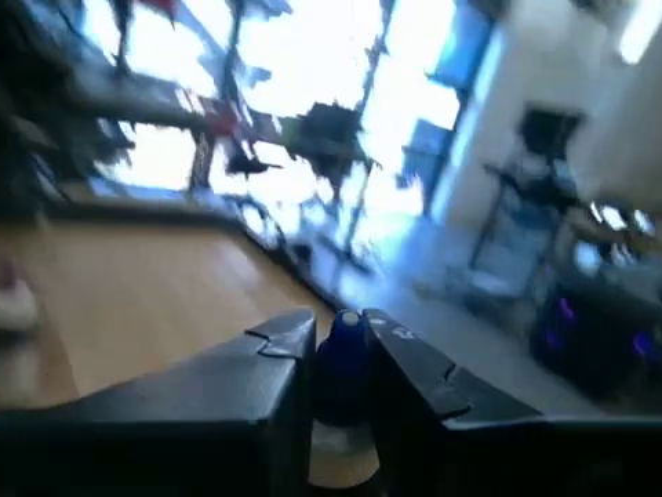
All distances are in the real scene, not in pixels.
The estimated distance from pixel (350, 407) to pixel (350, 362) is 0.01 metres.
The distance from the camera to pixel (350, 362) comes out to 0.10 metres.
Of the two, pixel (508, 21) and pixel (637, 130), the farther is pixel (508, 21).
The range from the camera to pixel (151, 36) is 3.10 metres.
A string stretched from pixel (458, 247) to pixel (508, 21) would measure 2.07 metres.
